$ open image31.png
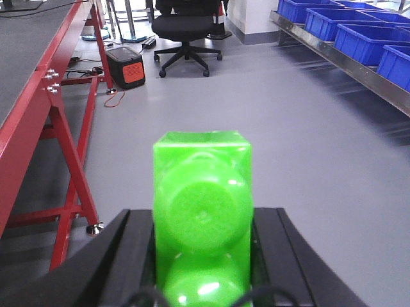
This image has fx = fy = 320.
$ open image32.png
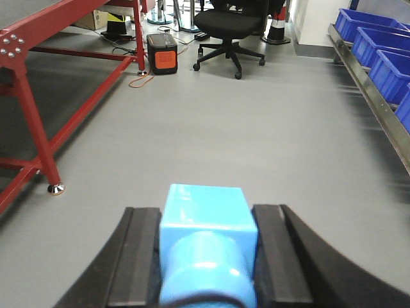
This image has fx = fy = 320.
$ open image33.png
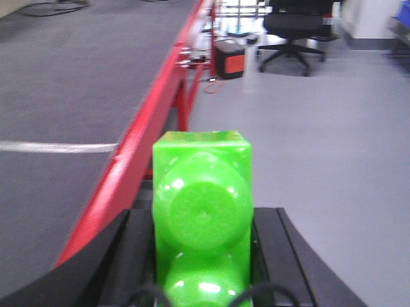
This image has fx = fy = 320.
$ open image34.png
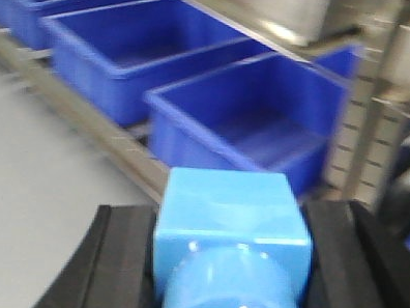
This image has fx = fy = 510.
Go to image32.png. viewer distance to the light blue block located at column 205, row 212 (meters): 0.10
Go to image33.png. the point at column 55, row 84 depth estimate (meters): 0.91
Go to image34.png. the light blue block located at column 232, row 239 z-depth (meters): 0.10
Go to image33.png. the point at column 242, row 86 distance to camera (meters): 2.58
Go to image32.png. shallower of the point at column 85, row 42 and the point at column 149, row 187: point at column 149, row 187
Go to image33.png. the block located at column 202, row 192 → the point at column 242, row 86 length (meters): 2.55
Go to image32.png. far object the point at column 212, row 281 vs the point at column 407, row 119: point at column 407, row 119
